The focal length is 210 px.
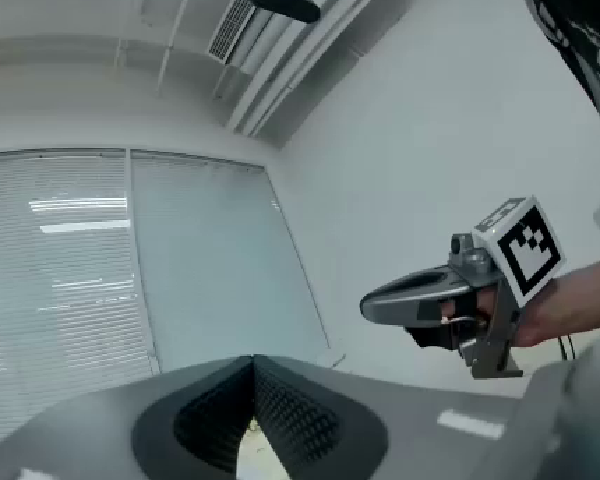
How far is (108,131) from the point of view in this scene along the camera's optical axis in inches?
35.39

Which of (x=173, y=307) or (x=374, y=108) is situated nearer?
(x=173, y=307)

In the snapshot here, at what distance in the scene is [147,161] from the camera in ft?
3.445

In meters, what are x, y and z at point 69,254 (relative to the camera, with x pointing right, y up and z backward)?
(-0.990, -0.044, -0.581)

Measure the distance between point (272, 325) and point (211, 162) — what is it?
1195mm

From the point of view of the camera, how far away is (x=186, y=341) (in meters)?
0.812

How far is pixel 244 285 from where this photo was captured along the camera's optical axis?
1156mm

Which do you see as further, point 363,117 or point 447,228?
point 363,117

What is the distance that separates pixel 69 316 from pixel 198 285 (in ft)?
2.040

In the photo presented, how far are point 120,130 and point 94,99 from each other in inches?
15.78

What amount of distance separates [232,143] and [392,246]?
143.1 centimetres

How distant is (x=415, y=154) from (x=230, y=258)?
1.290 meters

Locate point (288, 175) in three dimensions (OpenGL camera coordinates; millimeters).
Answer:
(-96, 587, -1875)

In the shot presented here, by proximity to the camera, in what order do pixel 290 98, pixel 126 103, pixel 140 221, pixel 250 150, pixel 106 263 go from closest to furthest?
pixel 106 263, pixel 140 221, pixel 126 103, pixel 250 150, pixel 290 98

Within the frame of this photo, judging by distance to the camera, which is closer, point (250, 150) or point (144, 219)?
point (144, 219)

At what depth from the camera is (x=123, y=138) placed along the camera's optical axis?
0.960m

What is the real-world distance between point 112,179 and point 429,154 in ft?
5.971

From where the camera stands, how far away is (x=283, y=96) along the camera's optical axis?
5.423 ft

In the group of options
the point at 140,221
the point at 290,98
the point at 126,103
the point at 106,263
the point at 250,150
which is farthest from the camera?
the point at 290,98

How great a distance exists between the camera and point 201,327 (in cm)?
89.1

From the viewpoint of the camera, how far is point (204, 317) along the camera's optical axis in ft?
3.024

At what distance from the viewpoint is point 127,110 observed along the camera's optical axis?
1.048m

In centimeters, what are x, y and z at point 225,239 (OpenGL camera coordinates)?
(-44.2, 0.8, -120.0)
